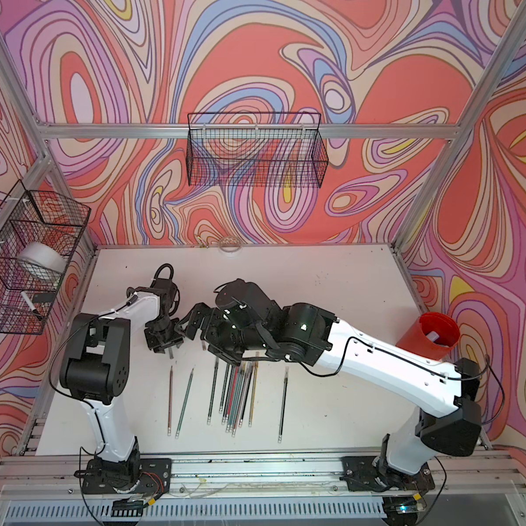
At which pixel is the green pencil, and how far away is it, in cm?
(178, 425), 82.2 cm
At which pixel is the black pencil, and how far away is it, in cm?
(282, 425), 82.2 cm
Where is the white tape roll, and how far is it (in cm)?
(43, 254), 75.2 cm
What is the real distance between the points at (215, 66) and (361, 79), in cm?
38.0
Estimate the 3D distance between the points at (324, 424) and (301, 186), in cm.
73.2
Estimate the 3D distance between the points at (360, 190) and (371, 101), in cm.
30.2
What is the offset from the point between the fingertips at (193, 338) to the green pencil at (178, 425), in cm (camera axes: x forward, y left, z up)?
16.9, 5.7, -25.6
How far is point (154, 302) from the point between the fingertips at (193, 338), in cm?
12.2
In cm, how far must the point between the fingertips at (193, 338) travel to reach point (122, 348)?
16.4
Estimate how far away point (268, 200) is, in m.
1.126
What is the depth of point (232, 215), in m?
1.172
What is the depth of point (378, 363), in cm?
43.8
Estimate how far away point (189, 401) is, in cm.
86.1
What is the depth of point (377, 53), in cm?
79.0
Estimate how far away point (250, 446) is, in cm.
80.8
